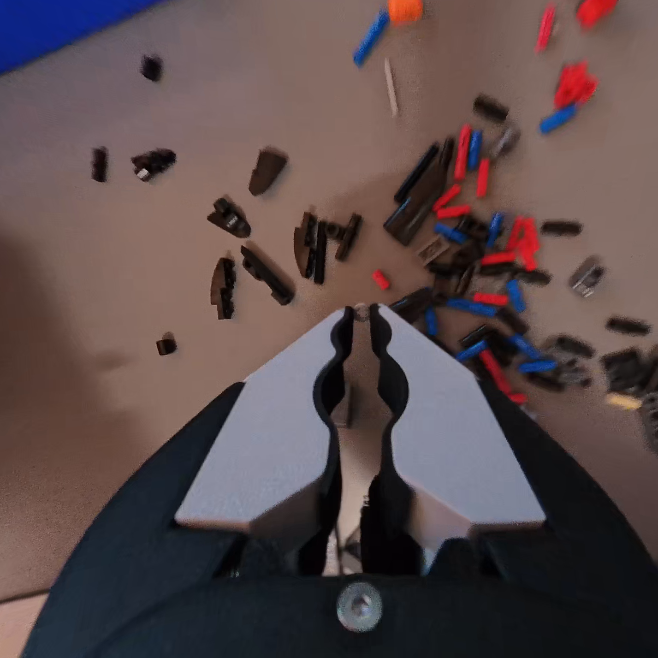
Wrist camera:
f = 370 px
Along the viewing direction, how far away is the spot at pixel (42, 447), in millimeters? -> 243 mm
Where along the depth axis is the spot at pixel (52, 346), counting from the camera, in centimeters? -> 23.8 cm
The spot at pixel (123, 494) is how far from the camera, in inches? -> 2.8 in
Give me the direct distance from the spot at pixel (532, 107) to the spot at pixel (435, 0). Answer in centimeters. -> 6.7 cm
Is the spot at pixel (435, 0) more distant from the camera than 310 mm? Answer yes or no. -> no
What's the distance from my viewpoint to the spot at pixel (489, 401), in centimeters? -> 8.4 cm
